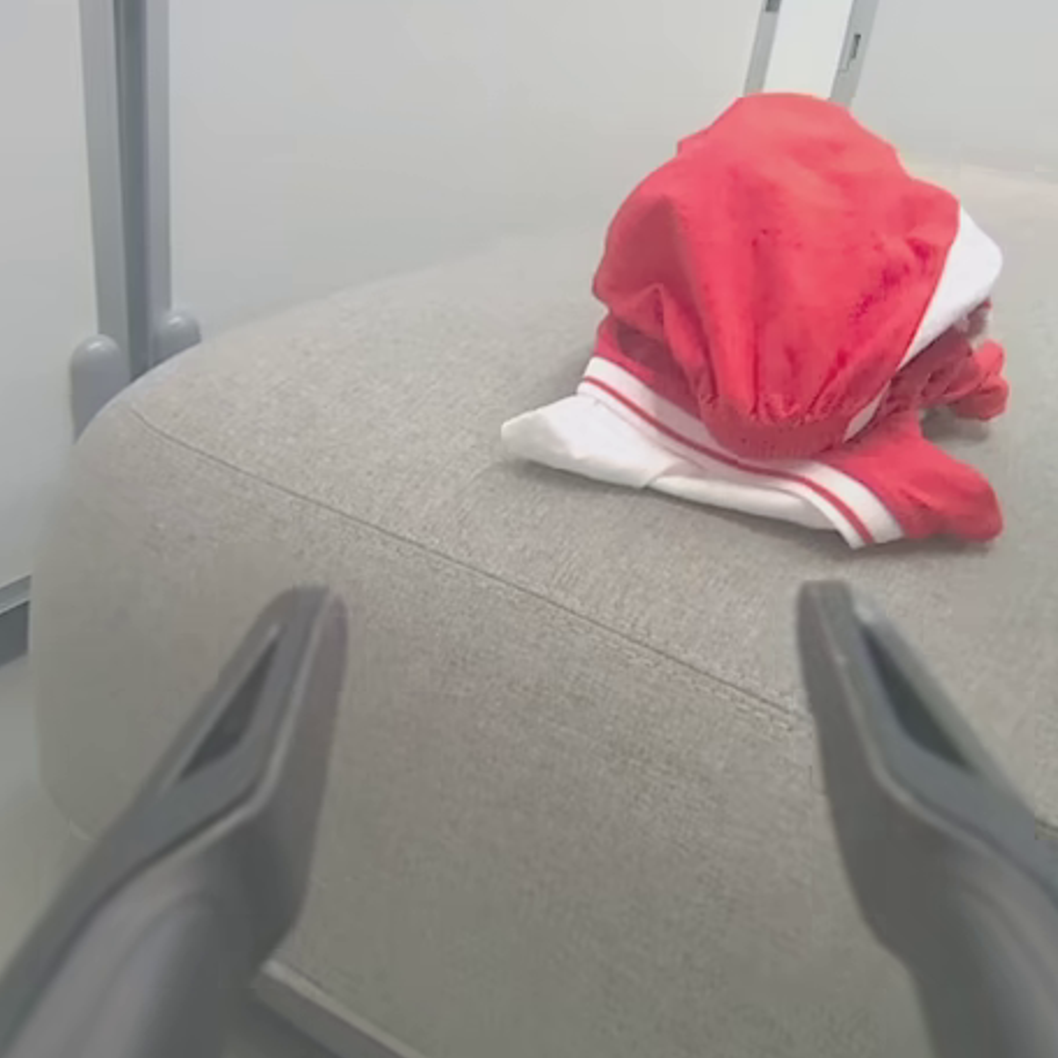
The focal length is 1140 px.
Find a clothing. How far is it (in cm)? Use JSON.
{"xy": [776, 281], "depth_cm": 40.3}
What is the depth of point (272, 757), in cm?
8.0
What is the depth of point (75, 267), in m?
0.76
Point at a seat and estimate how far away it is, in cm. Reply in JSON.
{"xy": [592, 815], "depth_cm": 37.4}
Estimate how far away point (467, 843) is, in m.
0.40
